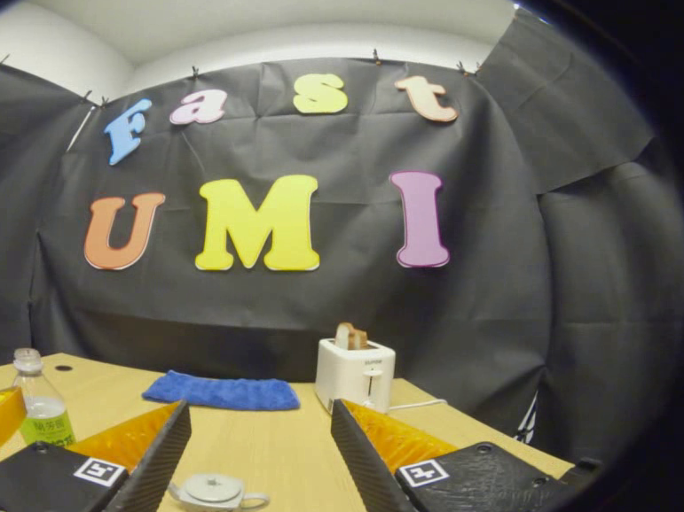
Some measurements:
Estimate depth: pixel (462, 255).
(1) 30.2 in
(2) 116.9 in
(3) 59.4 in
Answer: 1
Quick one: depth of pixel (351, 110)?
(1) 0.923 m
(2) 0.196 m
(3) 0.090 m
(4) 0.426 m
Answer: 1
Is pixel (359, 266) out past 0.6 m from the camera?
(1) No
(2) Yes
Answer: 2
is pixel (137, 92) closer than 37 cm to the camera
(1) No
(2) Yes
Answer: 1
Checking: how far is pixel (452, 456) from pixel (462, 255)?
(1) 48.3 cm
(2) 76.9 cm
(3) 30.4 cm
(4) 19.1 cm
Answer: 2
